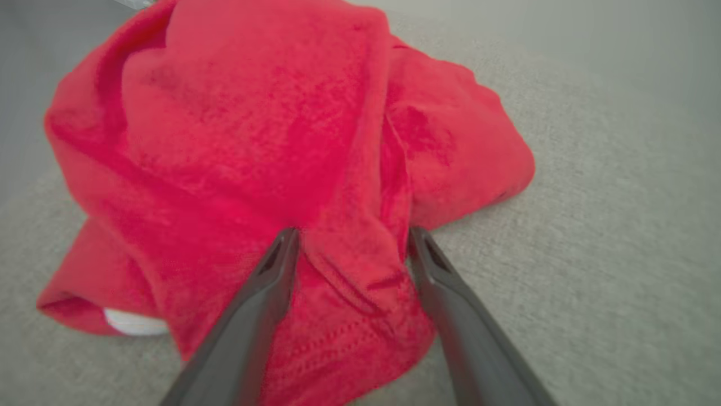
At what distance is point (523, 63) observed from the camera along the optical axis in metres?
0.20

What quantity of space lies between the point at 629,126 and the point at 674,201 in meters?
0.06

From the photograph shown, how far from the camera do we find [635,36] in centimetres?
41.6

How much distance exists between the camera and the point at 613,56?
17.20 inches

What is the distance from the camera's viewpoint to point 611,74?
220 mm

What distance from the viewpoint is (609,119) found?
0.16 m

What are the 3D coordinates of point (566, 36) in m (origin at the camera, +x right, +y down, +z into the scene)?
(0.349, -0.305, 0.457)

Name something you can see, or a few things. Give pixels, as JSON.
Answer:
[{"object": "crumpled red garment", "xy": [254, 141]}]

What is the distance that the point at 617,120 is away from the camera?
0.16m

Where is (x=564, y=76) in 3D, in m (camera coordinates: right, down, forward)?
(0.145, -0.099, 0.194)

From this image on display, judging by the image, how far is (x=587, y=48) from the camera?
0.44 meters

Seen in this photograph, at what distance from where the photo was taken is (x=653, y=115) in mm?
171
